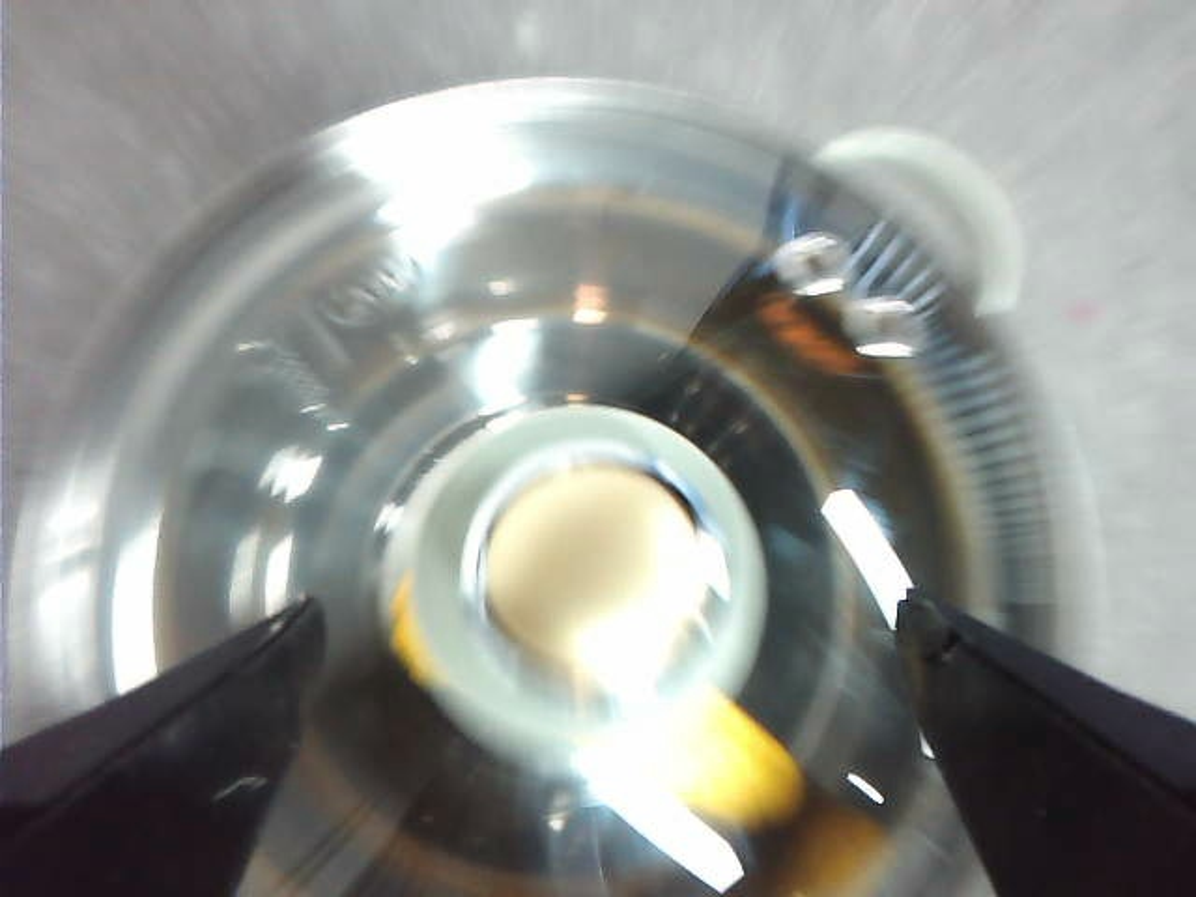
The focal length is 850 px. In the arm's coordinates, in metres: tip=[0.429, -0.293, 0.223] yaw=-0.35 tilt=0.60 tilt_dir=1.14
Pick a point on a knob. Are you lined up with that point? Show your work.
Knob: pixel (582, 576)
Where the gripper would land if lowered straight down: (606, 625)
Offset right in the picture ≈ -0.004 m
Offset up in the picture ≈ 0.009 m
Picture right, in the arm's axes = (cos(yaw), sin(yaw)) = (cos(-0.35), sin(-0.35)) = (0.939, -0.343)
Picture up, in the arm's axes = (-sin(yaw), cos(yaw)) = (0.343, 0.939)
Move = offset right × picture right + offset up × picture up = -0.004 × (0.939, -0.343) + 0.009 × (0.343, 0.939) = (-0.001, 0.010) m
New position = tip + move = (0.429, -0.293) + (-0.001, 0.010) = (0.428, -0.283) m
Distance to move = √((-0.001)² + 0.010²) = 0.010 m
Lined up (within 0.02 m)? 0.010 < 0.02, so yes
